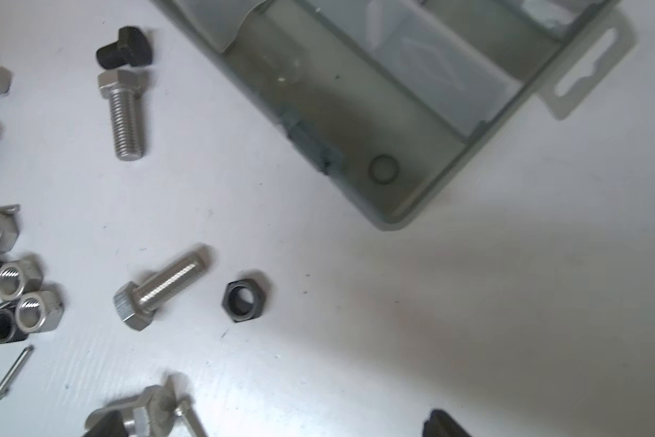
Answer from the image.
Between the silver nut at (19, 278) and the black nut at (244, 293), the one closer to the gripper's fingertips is the black nut.
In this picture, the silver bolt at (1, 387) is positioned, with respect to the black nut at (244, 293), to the left.
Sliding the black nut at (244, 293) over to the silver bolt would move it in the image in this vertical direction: down.
